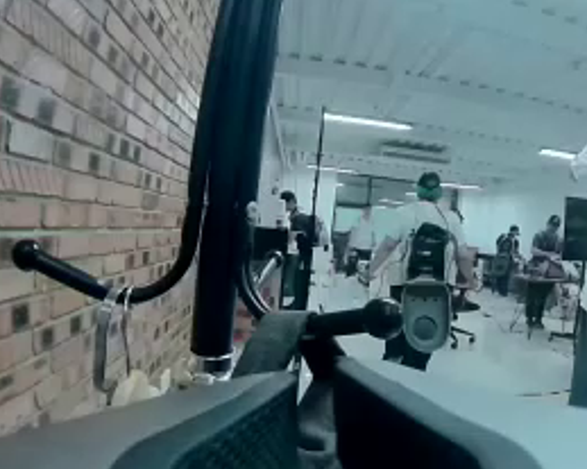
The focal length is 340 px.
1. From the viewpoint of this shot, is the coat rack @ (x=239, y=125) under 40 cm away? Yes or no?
Yes
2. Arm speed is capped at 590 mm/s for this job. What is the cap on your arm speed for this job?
590 mm/s
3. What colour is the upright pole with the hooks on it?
The pole is black.
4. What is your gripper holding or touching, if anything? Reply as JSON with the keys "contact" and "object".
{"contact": true, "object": "dark strap"}
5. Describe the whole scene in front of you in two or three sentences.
A dark pole with curved, ball-tipped hooks stands close to the camera, beside a brick wall on the left. Behind it is a bright room with a pale floor, ceiling lights and several people standing around, some of them near tables.
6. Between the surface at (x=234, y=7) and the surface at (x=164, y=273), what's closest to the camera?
The surface at (x=234, y=7)
